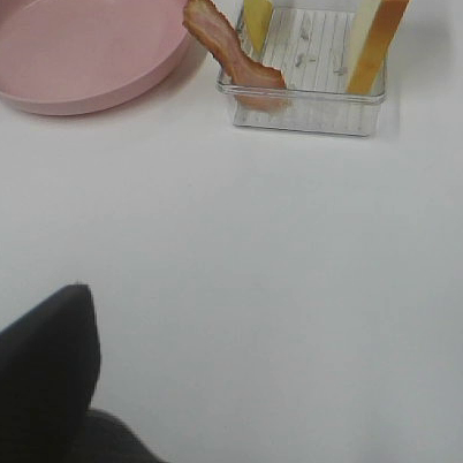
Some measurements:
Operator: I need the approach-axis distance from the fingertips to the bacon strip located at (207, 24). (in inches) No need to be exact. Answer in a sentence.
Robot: Measured along the approach axis, the fingertips are short of the bacon strip located at (207, 24) by 14 inches.
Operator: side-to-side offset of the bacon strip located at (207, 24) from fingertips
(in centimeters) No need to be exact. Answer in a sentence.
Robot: The left/right displacement of the bacon strip located at (207, 24) relative to the tool tip is 5 centimeters left.
